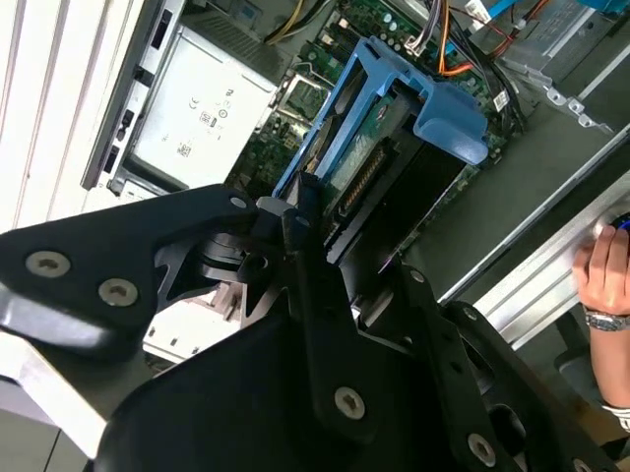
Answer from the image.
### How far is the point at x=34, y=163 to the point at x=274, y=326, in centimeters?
about 56.5 centimeters

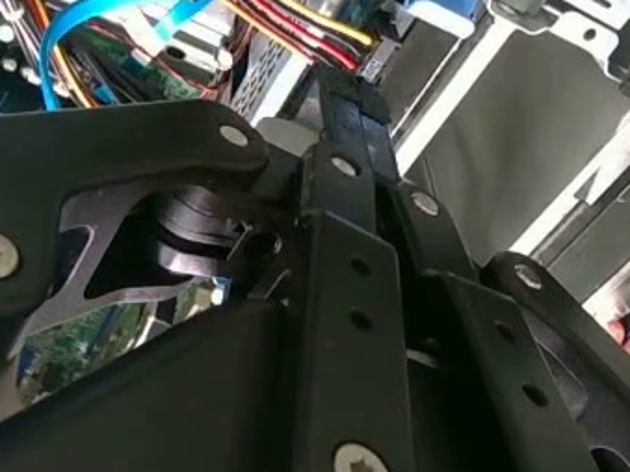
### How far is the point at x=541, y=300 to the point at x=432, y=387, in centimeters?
about 3.4 centimeters

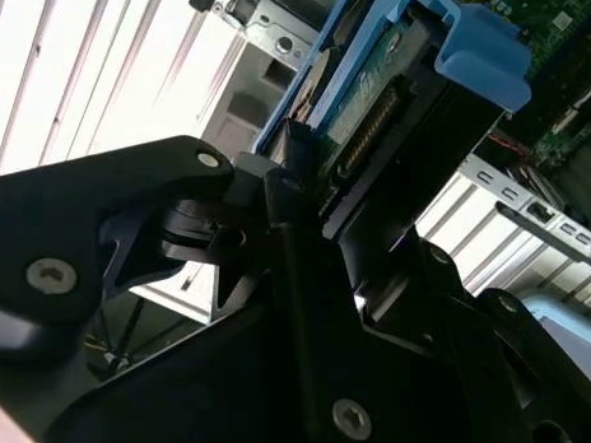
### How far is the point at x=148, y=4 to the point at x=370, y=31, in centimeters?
about 36.4 centimeters

